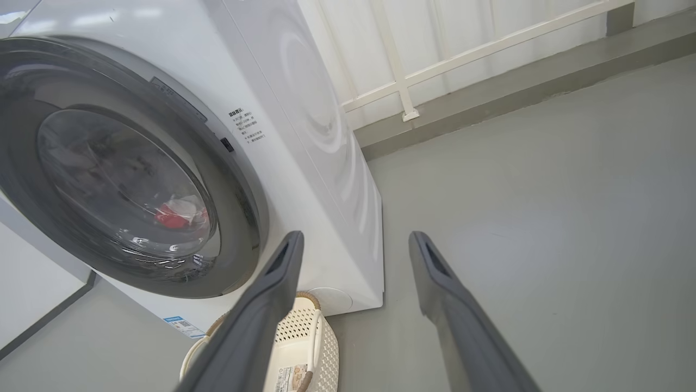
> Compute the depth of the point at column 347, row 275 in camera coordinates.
approx. 54.6 cm
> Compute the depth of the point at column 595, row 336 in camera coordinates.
approx. 42.7 cm
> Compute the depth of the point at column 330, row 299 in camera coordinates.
approx. 60.5 cm
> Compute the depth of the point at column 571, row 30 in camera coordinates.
approx. 112.0 cm
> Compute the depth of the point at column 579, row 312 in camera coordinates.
approx. 46.4 cm
